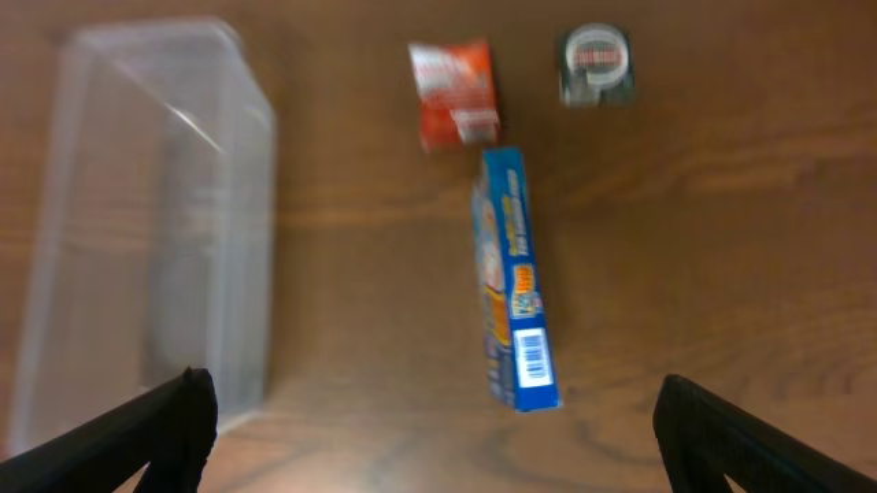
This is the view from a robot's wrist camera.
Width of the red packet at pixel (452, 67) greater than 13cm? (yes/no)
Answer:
No
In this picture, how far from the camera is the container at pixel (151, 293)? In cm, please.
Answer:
39.6cm
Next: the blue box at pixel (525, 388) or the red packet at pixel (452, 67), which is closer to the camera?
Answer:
The blue box
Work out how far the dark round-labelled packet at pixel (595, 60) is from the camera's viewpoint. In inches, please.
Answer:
15.5in
